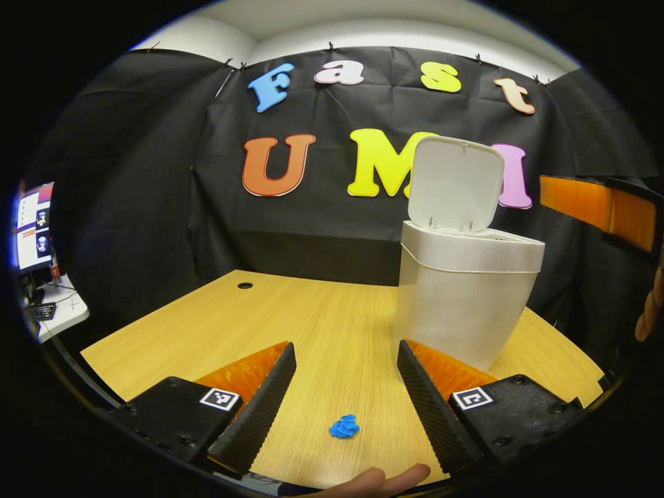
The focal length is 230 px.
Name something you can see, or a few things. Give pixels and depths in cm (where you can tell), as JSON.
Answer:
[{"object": "wooden desk", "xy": [299, 325], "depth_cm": 41.3}, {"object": "white bin", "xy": [464, 304], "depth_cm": 21.1}, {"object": "small blue crumpled paper", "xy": [344, 427]}, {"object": "monitor", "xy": [34, 225]}]

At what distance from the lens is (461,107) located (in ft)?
1.983

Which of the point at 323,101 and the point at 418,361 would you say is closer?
the point at 418,361

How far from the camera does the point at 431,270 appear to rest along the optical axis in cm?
21.5

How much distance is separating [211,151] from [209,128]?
0.156 meters

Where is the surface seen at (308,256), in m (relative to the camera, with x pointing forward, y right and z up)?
(0.804, -0.088, -0.030)

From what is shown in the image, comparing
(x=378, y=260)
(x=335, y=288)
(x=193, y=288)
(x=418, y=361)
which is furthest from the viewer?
(x=193, y=288)

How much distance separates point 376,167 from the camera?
71.3 centimetres

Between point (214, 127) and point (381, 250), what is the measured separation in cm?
96.1

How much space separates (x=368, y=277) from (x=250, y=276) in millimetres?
405

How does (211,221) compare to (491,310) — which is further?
(211,221)

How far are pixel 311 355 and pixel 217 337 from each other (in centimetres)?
17.6

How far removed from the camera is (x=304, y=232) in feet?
2.572

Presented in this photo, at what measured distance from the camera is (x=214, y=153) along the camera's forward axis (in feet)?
2.578

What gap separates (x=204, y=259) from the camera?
87.9cm

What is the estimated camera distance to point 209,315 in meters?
0.404

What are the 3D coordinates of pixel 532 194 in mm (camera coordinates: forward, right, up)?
(568, 771, 253)

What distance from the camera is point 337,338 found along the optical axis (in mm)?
377
